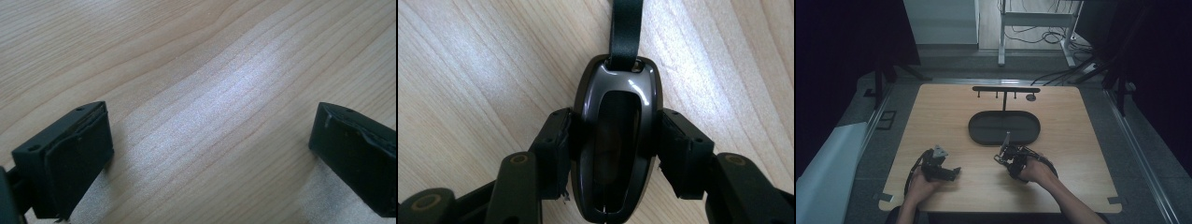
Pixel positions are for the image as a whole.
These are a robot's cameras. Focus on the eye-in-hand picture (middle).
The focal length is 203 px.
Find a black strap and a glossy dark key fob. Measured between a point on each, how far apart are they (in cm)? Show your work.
Black strap: at (627, 28), depth ≈ 7.4 cm
Glossy dark key fob: at (614, 140), depth ≈ 8.3 cm
Difference across the image ≈ 4.2 cm
Depth difference = 8.3 - 7.4 = 0.9 cm
Distance = sqrt(difference across the image^2 + depth difference^2) = sqrt(4.2^2 + 0.9^2) = 4.3 cm
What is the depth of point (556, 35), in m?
0.095
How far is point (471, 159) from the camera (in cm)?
11.5
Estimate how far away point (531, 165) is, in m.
0.065
